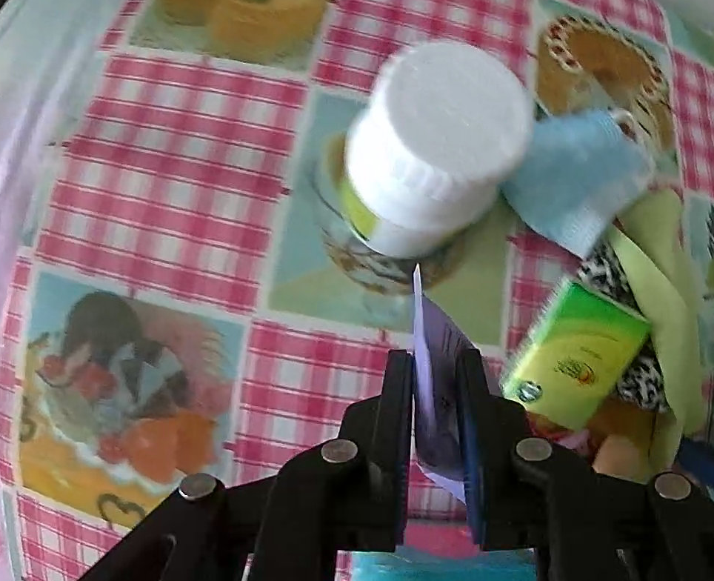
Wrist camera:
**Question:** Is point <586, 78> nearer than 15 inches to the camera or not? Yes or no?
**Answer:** yes

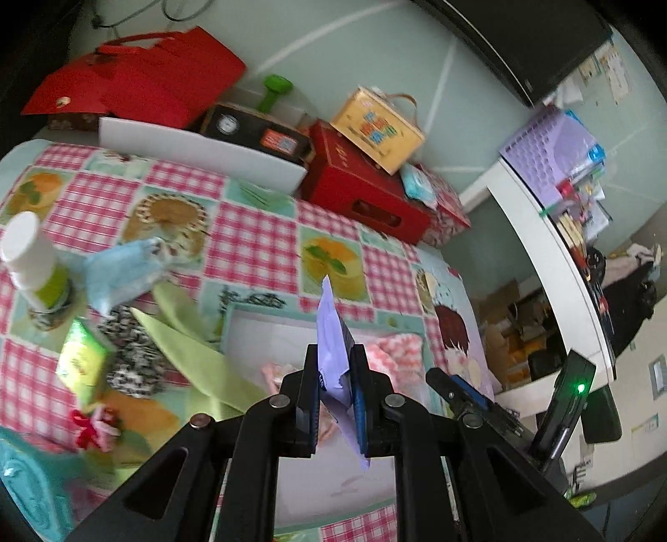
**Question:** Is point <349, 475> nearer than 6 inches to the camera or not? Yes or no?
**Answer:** no

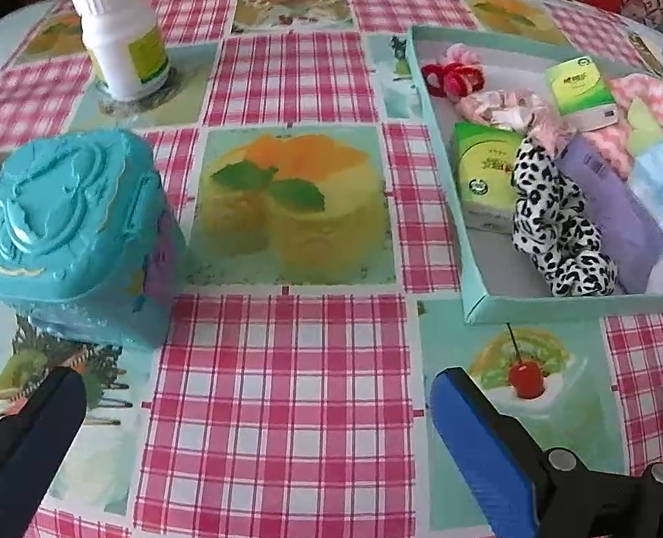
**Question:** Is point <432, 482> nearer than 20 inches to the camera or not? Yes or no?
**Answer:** yes

